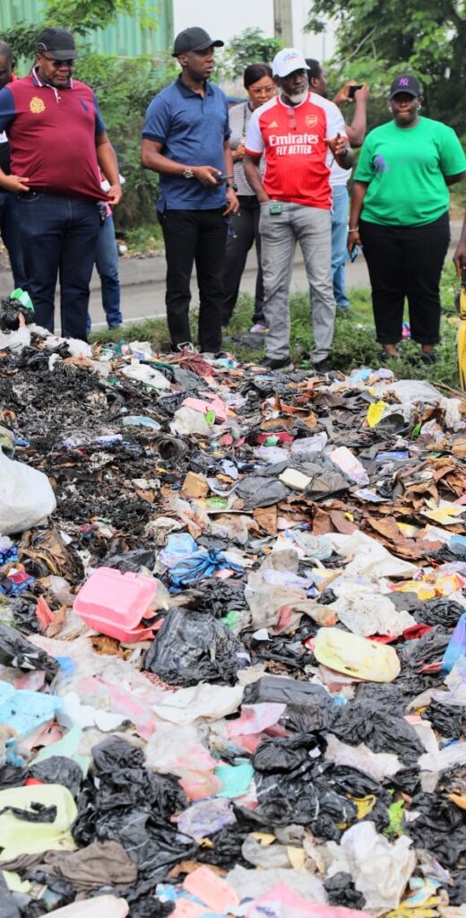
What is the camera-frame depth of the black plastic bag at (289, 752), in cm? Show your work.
Opposite edges: (251, 760), (325, 748)
Physical span across the view ≈ 20.8 cm
Apparent span = √((325 - 251)² + (760 - 748)²) = 75 px
Focal length ≈ 970 px
Depth = focal length · physical span / apparent span = 970 · 20.8 / 75 = 269.0 cm
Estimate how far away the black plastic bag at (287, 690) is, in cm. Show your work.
Opposite edges: (243, 692), (331, 697)
Physical span across the view ≈ 26.8 cm
Apparent span = √((331 - 243)² + (697 - 692)²) = 88 px
Depth = focal length · physical span / apparent span = 970 · 26.8 / 88 = 295.4 cm
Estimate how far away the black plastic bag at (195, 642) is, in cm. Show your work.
Opposite edges: (145, 657), (247, 657)
Physical span across the view ≈ 34.1 cm
Apparent span = 247 - 145 = 102 px
Depth = focal length · physical span / apparent span = 970 · 34.1 / 102 = 324.3 cm
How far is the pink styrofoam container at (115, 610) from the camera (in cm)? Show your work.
Opposite edges: (73, 605), (153, 605)
Physical span across the view ≈ 28.0 cm
Apparent span = 153 - 73 = 80 px
Depth = focal length · physical span / apparent span = 970 · 28.0 / 80 = 339.5 cm
